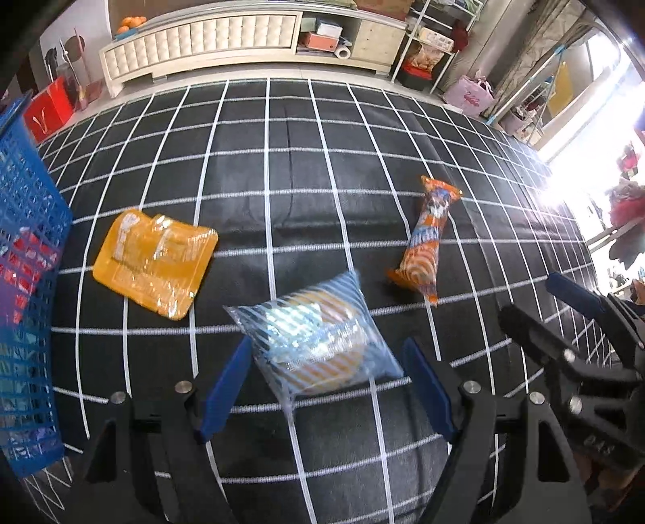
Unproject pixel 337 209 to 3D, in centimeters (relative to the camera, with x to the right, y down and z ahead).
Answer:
(0.7, -4.3, 17.0)

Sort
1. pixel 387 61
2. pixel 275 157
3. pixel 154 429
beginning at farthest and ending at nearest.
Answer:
pixel 387 61 → pixel 275 157 → pixel 154 429

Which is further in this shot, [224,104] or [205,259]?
[224,104]

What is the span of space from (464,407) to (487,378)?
0.119 m

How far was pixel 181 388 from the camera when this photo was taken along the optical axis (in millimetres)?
66

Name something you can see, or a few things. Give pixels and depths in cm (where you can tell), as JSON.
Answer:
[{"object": "clear blue-striped cookie bag", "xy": [319, 343]}, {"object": "flat orange-yellow pack", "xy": [155, 262], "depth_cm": 12.6}, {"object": "blue mesh basket", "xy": [24, 258]}, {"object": "long orange cookie sleeve", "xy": [427, 242], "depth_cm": 14.5}]

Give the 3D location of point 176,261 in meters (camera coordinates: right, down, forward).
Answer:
(-0.090, -0.005, 0.129)

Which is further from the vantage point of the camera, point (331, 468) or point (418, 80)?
point (418, 80)

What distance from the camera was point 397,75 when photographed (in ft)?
3.646

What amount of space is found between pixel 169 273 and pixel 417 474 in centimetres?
20.2

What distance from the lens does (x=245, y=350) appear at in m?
0.100

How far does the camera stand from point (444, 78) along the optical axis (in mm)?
1081

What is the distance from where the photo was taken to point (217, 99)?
7.81 inches

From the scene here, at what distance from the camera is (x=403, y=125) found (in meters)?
0.233

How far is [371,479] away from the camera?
0.108 metres

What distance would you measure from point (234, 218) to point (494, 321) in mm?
211

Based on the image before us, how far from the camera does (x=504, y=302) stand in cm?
17.5

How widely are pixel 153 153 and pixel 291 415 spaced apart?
0.229 meters
